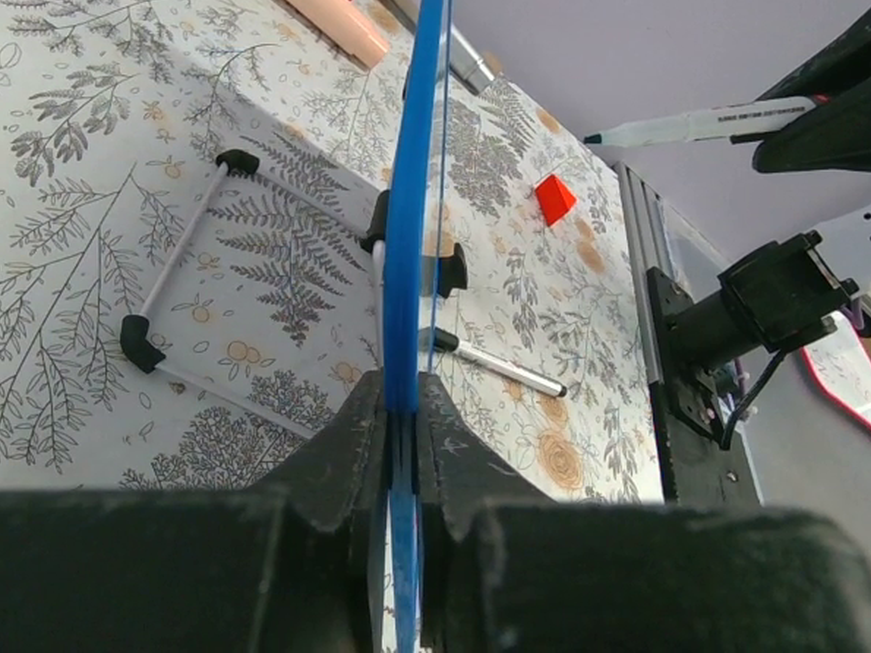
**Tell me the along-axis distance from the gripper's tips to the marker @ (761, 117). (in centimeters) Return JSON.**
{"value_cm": 10.1}

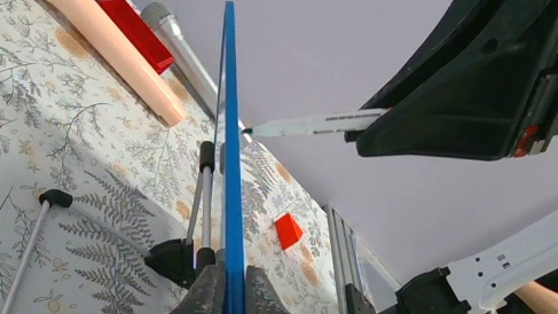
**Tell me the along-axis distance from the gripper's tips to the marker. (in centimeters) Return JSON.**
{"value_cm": 12.3}

